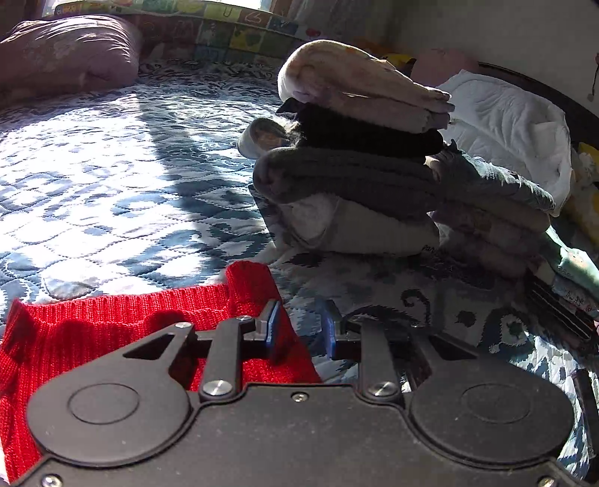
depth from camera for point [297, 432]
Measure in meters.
about 0.049 m

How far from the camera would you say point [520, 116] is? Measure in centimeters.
about 59.4 cm

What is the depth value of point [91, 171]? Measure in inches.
about 11.7 in

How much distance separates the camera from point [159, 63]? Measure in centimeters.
about 106.5 cm

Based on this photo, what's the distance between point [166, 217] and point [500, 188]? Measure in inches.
about 17.2 in

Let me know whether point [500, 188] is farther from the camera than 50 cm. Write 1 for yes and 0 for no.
0

